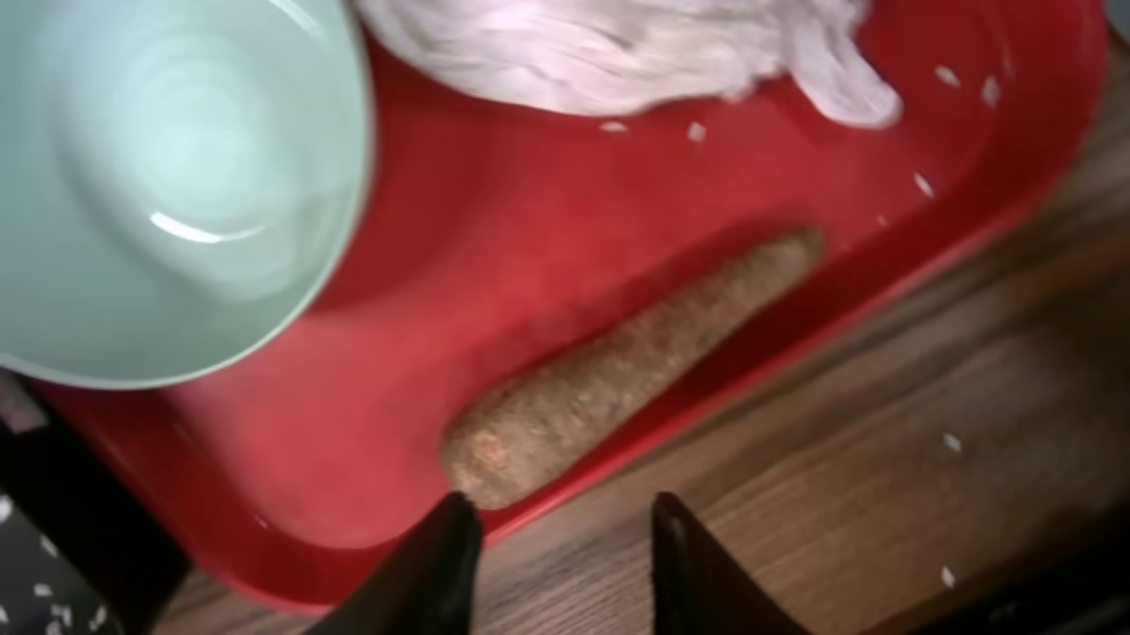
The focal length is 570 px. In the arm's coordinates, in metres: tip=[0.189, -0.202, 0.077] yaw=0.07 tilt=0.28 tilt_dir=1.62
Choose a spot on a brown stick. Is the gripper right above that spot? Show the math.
Brown stick: at (535, 424)
Where the gripper would land: (560, 409)
Gap right in the image: about -0.006 m
Gap up in the image: about -0.004 m
Image right, in the arm's axes = (cos(yaw), sin(yaw)) = (cos(0.07), sin(0.07)) = (0.998, 0.070)
Image up, in the arm's axes = (-sin(yaw), cos(yaw)) = (-0.070, 0.998)
Move = gap right * image right + gap up * image up = -0.006 * (0.998, 0.070) + (-0.004) * (-0.070, 0.998) = (-0.006, -0.004) m
Goal = tip + move = (0.189, -0.202) + (-0.006, -0.004) = (0.183, -0.206) m
Distance to move = sqrt((-0.006)^2 + (-0.004)^2) = 0.007 m
Lined up (within 0.02 m)? 0.007 < 0.02, so yes
